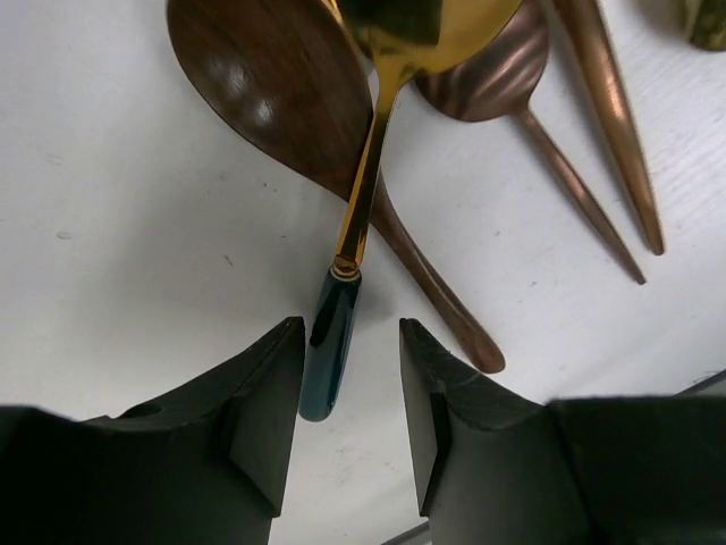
1. To get my fingers lined up with the brown spoon seen at x=285, y=85, which way and how far do I move sideways?
left 1.2 cm
2. How big is the sideways gap from the hand to the copper spoon seen at x=488, y=80, and which way?
[A] right 3.4 cm [B] left 3.4 cm
A
3. Tell me the along-axis distance from the gripper's tips to the copper spoon seen at x=488, y=80.
1.7 cm
